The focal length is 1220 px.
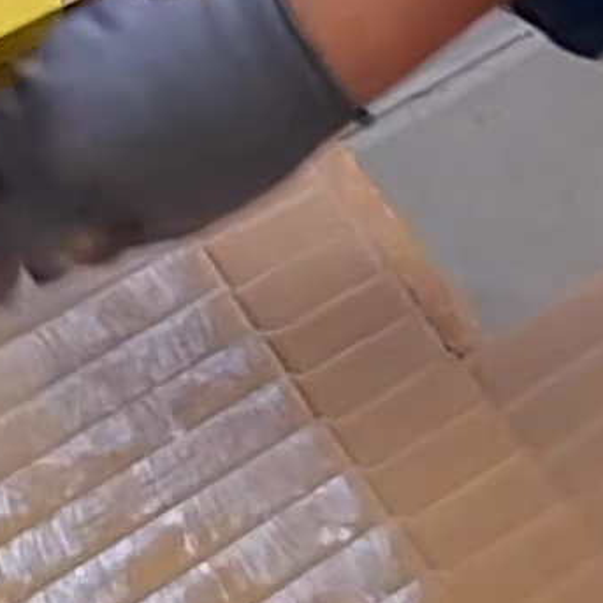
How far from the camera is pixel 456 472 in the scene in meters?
0.474

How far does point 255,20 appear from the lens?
368 millimetres

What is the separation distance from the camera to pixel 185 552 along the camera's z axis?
0.448m

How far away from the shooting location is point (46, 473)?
0.457 m

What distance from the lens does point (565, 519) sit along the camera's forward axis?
1.559 feet

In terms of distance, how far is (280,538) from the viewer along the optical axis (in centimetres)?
45.4

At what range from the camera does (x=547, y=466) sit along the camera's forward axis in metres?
0.485

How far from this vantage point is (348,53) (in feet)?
1.208

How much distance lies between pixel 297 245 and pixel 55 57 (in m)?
0.159

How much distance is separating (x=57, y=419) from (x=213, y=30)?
17.5 cm

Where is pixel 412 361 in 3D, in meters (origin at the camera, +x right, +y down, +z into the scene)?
(0.044, 0.024, 0.493)

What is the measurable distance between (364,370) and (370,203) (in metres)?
0.082

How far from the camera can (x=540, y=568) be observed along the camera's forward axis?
1.521ft

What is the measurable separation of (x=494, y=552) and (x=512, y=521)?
0.015 metres

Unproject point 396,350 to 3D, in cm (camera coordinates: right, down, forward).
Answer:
(3.7, 2.0, 49.3)

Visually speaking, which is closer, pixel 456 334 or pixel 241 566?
pixel 241 566

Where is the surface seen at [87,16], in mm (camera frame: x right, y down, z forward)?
(-68, -90, 382)

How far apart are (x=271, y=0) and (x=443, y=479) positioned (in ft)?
0.653

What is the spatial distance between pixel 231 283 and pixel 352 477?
92 mm
